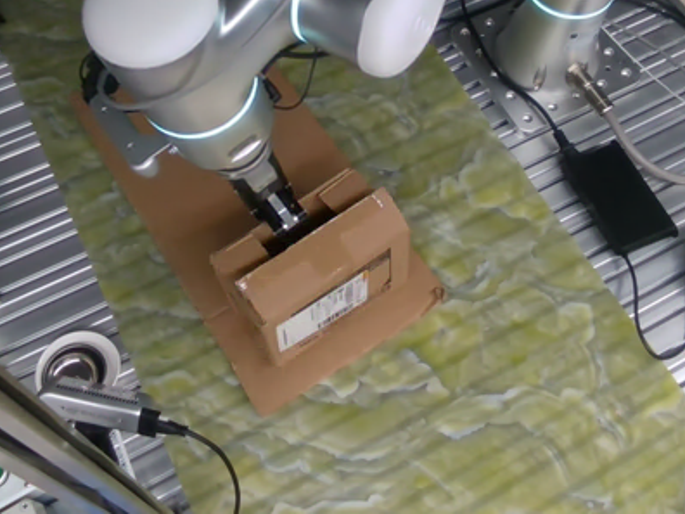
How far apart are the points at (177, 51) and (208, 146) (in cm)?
13.9
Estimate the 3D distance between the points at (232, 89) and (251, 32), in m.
0.054
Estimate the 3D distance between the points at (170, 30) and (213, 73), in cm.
6.8
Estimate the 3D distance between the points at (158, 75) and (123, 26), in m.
0.054
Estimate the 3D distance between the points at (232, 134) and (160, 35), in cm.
15.5
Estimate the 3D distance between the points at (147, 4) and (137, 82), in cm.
7.5
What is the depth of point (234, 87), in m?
0.617
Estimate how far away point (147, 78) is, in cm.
55.6
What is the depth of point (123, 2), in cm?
50.4
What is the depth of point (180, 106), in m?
0.596
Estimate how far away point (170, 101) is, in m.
0.587
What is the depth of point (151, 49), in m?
0.525
